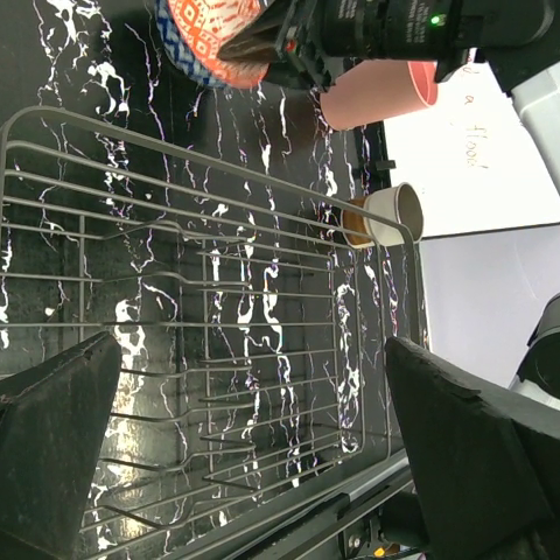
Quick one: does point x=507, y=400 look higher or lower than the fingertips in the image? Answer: Lower
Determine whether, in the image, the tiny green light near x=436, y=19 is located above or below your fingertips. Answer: Above
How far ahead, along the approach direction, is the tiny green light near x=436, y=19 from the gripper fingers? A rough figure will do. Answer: 28 centimetres
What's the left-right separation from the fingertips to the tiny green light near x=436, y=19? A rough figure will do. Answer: Right: 13 centimetres
